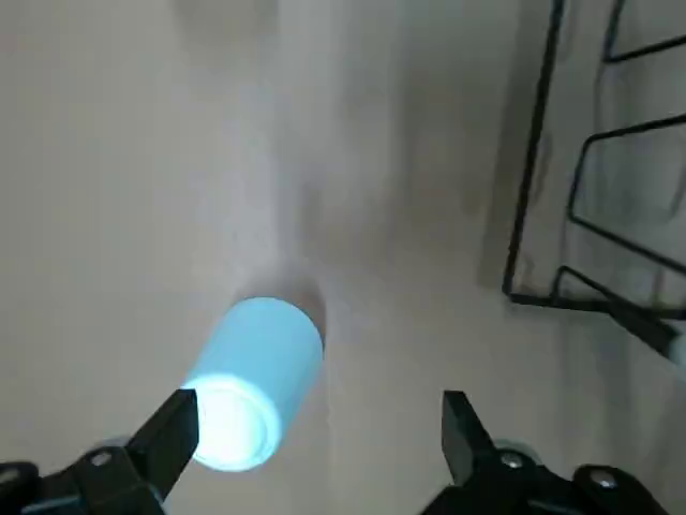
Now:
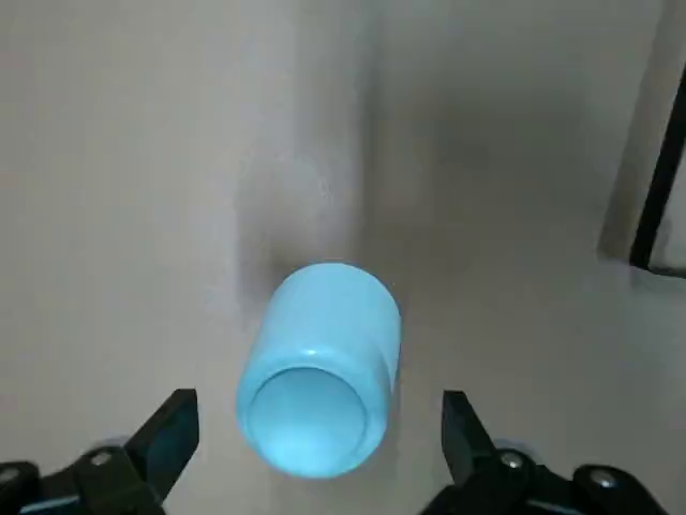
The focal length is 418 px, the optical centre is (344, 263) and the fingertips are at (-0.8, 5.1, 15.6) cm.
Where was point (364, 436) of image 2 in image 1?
[264, 443]
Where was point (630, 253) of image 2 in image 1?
[503, 284]
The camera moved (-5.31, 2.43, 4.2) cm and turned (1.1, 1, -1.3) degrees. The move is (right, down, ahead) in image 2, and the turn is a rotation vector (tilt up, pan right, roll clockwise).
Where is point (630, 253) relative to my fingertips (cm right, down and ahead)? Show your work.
In image 1: (503, 284)
Lens distortion: small
Without the rotation = (503, 284) rotated by (-1.1, -1, 1.3) degrees = (494, 295)
Disparity in x = 494 - 630 = -136 px
Pixels from centre = 494 - 344 = 150 px
Depth = (focal length × move right - pixels from centre × move ahead) / disparity = (418 × (-5.31) - 150 × 4.2) / (-136) = (-2219.58 - 630) / (-136) = -2849.58 / (-136) = 21.0 cm
Right of the camera ≈ 14.6 cm
Down from the camera ≈ -0.5 cm
Offset = (right, down, depth) - fingertips = (14.6, -0.5, 21.0) - (-0.8, 5.1, 15.6) = (15.4, -5.6, 5.4) cm
If I closed now, would that point be between the fingertips? no
